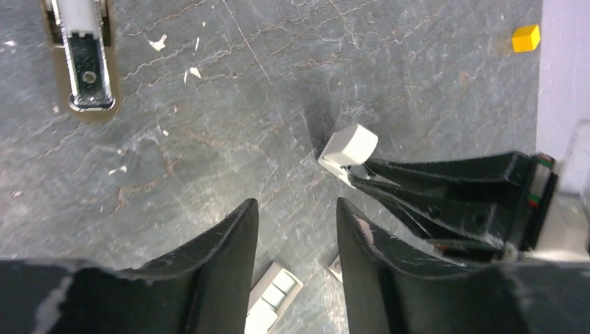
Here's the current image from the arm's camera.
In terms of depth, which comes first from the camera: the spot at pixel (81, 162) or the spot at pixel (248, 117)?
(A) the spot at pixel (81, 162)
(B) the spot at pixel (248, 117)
(A)
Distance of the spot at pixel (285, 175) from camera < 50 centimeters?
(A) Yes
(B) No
(A)
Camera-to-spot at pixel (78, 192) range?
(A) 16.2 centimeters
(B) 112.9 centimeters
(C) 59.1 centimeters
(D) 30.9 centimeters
(A)
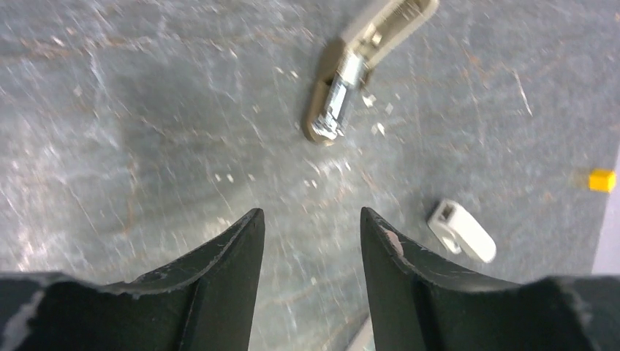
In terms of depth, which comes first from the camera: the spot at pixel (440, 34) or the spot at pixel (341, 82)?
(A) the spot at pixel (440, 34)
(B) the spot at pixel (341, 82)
(B)
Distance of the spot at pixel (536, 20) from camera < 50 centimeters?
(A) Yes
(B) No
(A)
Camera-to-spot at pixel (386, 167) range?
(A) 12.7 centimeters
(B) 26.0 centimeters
(B)
